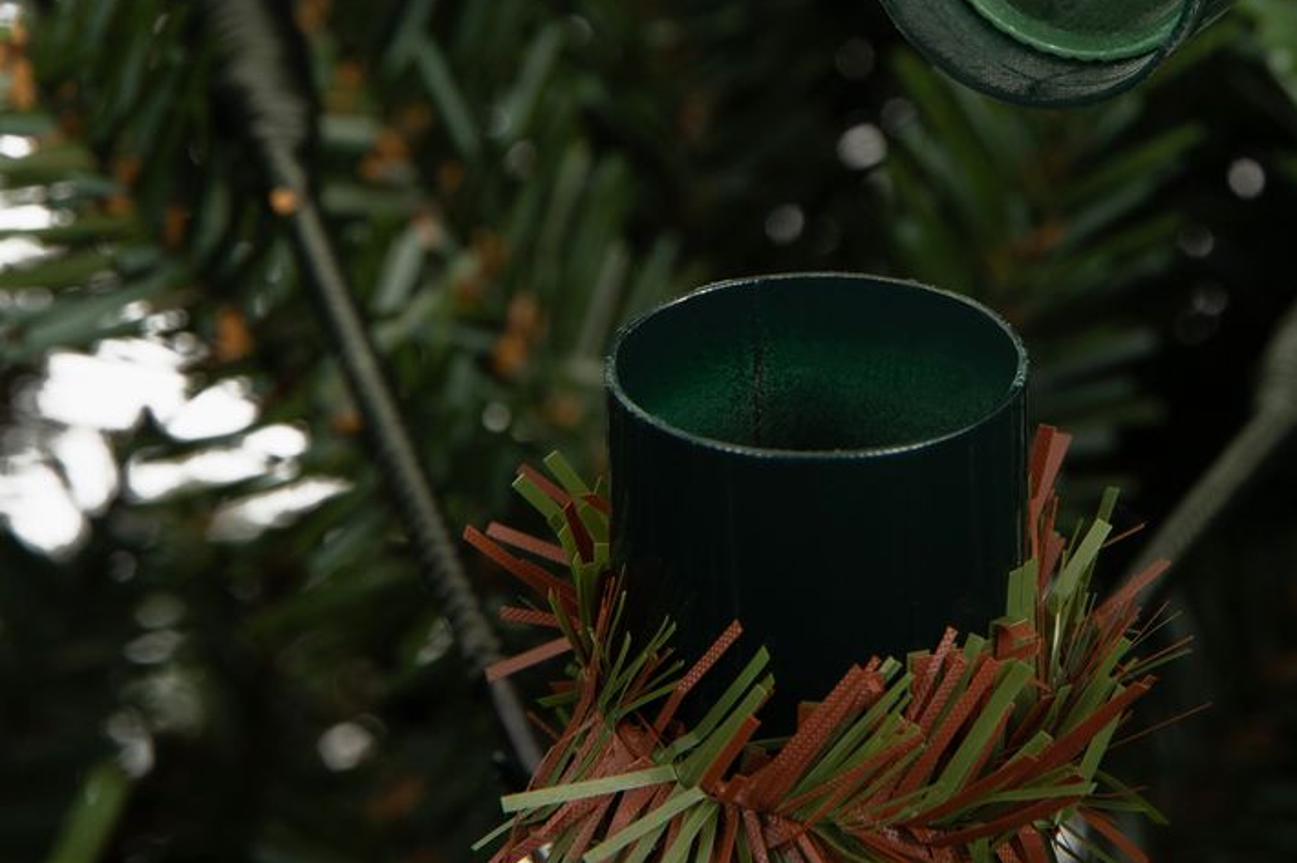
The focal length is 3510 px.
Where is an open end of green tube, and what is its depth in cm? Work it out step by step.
Location: (818, 366)
Edges: (613, 366), (1025, 362)
Span in pixels = √((1025 − 613)² + (366 − 362)²) = 412 px
True span ≈ 3.2 cm
Distance = focal length × true span / span in pixels = 3510 × 3.2 / 412 = 27.3 cm
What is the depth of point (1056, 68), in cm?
27.6
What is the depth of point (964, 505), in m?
0.259
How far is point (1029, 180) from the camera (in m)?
0.402
